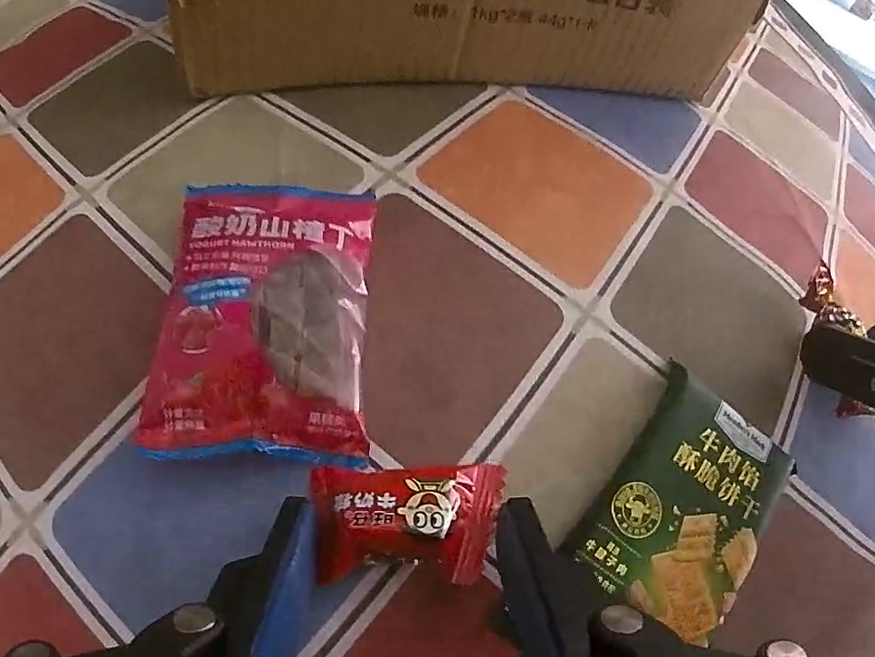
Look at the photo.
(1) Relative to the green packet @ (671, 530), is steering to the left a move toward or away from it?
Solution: Away from.
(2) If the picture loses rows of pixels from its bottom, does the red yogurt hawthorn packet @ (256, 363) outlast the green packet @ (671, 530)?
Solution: Yes.
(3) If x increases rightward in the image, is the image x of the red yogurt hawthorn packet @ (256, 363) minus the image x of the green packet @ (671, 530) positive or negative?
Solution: Negative.
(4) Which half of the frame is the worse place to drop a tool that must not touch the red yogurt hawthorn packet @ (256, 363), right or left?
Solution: Left.
